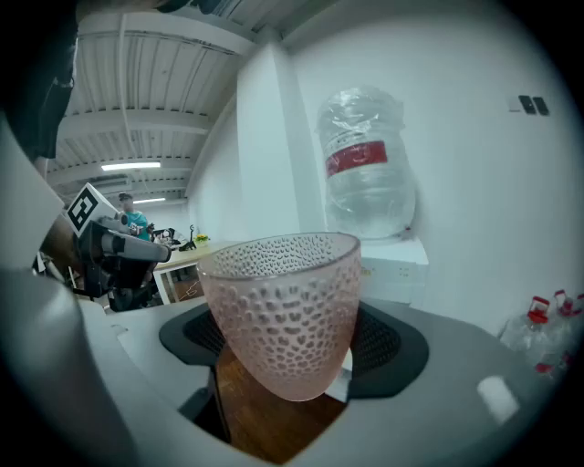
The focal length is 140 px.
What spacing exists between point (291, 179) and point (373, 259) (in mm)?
502

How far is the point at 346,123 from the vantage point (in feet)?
1.024

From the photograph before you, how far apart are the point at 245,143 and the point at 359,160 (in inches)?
31.59

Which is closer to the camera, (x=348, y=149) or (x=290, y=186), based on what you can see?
(x=348, y=149)

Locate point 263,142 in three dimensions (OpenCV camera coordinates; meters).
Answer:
(-0.168, -0.511, 0.699)

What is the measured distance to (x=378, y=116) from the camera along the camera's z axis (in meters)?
0.260

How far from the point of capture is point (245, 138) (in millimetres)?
802

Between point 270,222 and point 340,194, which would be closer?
point 340,194

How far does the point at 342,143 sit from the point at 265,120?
23.15 inches

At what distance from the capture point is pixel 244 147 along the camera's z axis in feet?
2.697

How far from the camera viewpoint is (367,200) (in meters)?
0.326

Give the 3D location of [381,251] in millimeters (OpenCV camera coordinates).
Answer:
(215, 47, 297)

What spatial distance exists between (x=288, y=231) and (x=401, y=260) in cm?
50.8

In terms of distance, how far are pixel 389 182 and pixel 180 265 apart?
4.665ft

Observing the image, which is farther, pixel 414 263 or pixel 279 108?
pixel 279 108

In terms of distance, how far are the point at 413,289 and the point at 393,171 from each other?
0.281 metres

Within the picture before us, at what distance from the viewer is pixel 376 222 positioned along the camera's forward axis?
1.095 ft

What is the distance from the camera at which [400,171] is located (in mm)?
271

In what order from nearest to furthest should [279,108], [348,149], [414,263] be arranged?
1. [414,263]
2. [348,149]
3. [279,108]

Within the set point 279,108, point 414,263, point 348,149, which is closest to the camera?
point 414,263

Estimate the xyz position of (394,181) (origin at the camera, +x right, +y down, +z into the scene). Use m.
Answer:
(0.249, -0.122, 0.280)

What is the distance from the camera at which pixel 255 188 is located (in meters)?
0.798

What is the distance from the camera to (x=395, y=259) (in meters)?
0.256
